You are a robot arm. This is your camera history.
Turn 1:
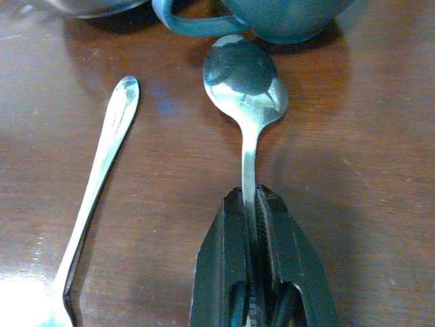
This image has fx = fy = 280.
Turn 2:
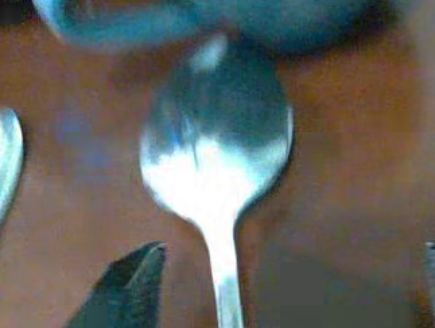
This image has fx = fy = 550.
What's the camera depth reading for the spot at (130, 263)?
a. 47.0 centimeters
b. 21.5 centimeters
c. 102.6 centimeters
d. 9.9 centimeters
d. 9.9 centimeters
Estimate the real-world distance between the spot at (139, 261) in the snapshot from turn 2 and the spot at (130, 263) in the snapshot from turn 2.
0.2 centimeters.
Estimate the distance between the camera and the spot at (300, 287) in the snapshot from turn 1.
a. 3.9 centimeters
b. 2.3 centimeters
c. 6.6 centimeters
c. 6.6 centimeters
